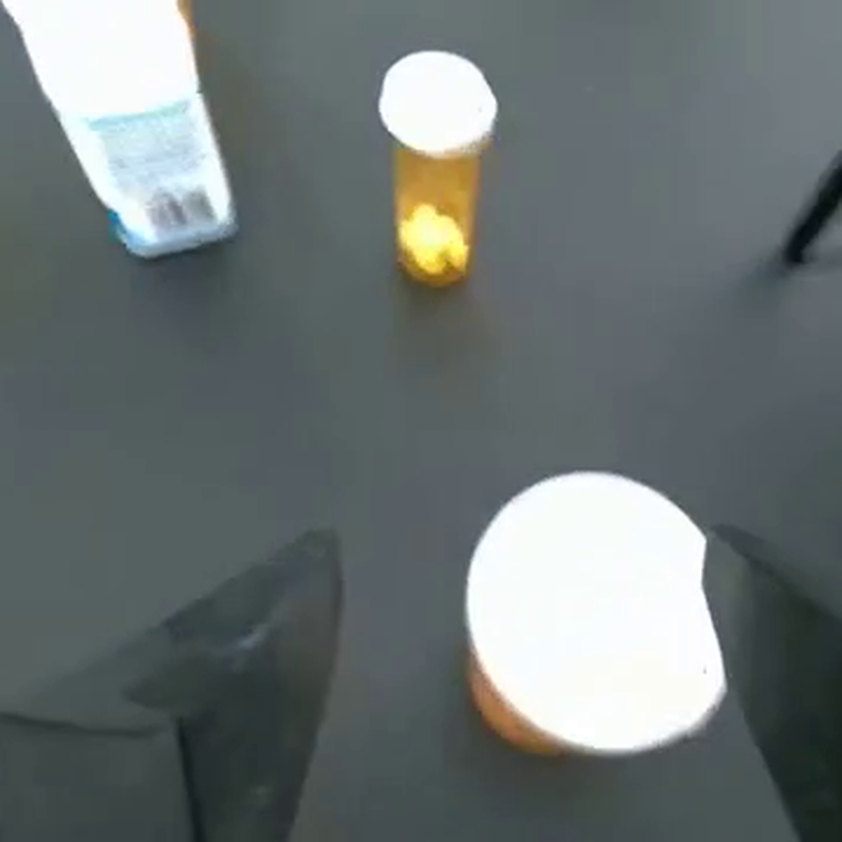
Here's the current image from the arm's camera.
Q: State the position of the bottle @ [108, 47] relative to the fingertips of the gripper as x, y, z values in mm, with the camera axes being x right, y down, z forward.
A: -94, -111, 76
